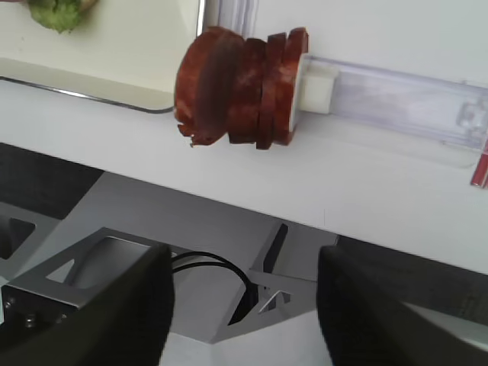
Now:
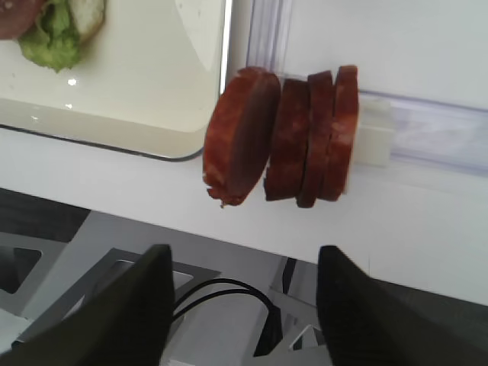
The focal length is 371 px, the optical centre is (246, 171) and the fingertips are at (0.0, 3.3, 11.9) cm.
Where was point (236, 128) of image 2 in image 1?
[202, 70]
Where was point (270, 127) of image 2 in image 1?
[233, 79]
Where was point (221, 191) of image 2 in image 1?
[190, 128]
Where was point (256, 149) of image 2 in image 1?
[220, 94]
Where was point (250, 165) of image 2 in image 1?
[216, 108]
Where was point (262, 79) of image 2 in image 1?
[228, 36]
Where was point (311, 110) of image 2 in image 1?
[265, 60]
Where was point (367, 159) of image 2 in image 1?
[312, 107]
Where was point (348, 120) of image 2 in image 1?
[292, 65]
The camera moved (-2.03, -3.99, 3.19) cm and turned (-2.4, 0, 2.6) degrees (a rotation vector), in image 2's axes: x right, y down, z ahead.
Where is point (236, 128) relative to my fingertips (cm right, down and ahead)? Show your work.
Match in image 1: (202, 70)
Lens distortion: small
Corrected for the turn = (202, 70) rotated by (2.4, 0, -2.6) degrees = (197, 55)
Parallax in y = 55 − 128 = -73 px
Pixels from centre = 55 − 171 = -116 px
Depth = (focal length × move down − pixels from centre × move ahead) / parallax = (371 × (-3.99) − (-116) × 3.19) / (-73) = (-1480.29 − (-370.04)) / (-73) = -1110.25 / (-73) = 15.2 cm
Right of the camera = (x − centre x) × depth / focal length = (236 − 246) × 15.2 / 371 = -0.4 cm
Down from the camera = (y − centre y) × depth / focal length = (128 − 171) × 15.2 / 371 = -1.8 cm
From the fingertips = (right, down, depth) − fingertips = (-0.4, -1.8, 15.2) − (0.0, 3.3, 11.9) = (-0.4, -5.1, 3.3) cm
Between the fingers? no
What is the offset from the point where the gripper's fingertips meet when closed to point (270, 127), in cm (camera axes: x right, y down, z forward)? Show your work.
Match in image 1: (233, 79)
Lens distortion: small
Corrected for the turn = (233, 79) rotated by (2.4, 0, -2.6) degrees = (228, 63)
Parallax in y = 63 − 127 = -64 px
Pixels from centre = 63 − 171 = -108 px
Depth = (focal length × move down − pixels from centre × move ahead) / parallax = (371 × (-3.99) − (-108) × 3.19) / (-64) = (-1480.29 − (-344.52)) / (-64) = -1135.77 / (-64) = 17.7 cm
Right of the camera = (x − centre x) × depth / focal length = (270 − 246) × 17.7 / 371 = 1.1 cm
Down from the camera = (y − centre y) × depth / focal length = (127 − 171) × 17.7 / 371 = -2.1 cm
From the fingertips = (right, down, depth) − fingertips = (1.1, -2.1, 17.7) − (0.0, 3.3, 11.9) = (1.1, -5.4, 5.8) cm
Between the fingers? no
